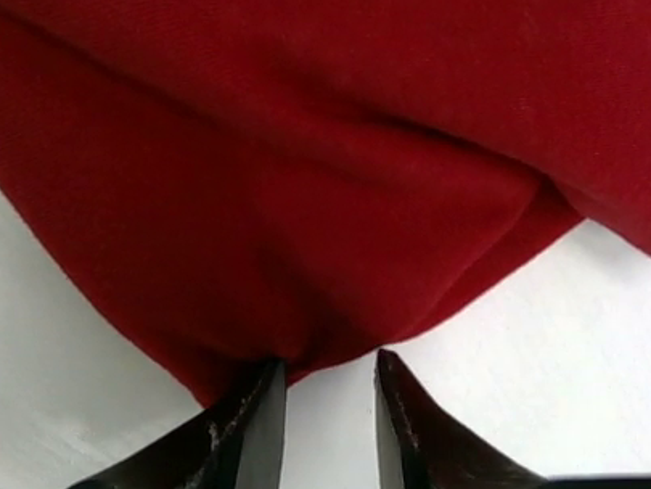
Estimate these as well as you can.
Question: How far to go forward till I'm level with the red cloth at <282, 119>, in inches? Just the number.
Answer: 0.5

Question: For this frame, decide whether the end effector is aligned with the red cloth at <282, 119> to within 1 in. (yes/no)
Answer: No.

